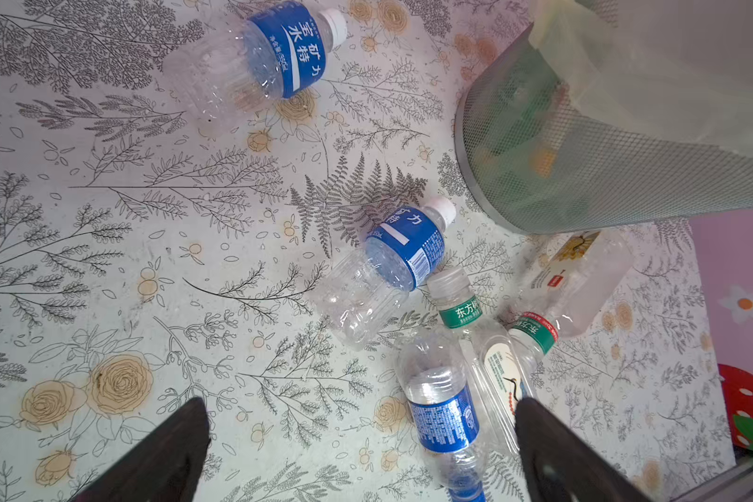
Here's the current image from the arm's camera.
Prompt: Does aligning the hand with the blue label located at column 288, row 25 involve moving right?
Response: no

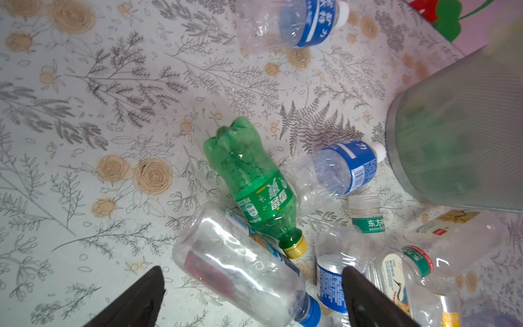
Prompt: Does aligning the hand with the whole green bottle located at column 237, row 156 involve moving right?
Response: no

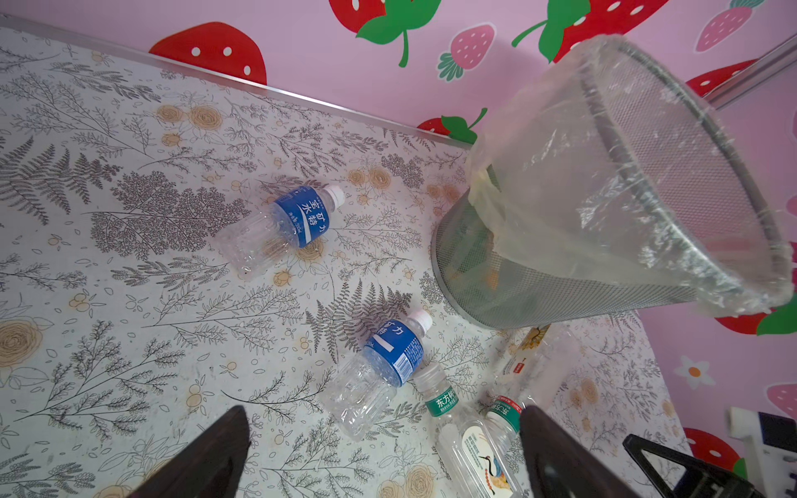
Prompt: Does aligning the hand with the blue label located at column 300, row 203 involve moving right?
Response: no

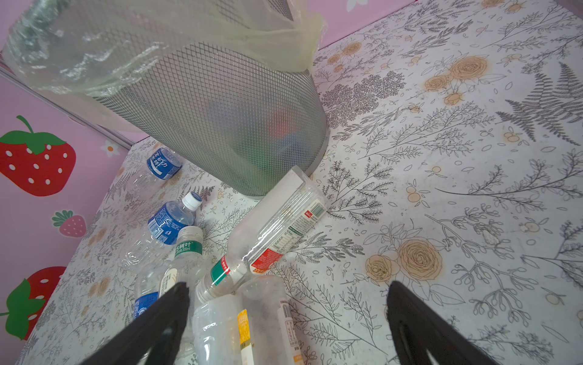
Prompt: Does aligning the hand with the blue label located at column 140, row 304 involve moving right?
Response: no

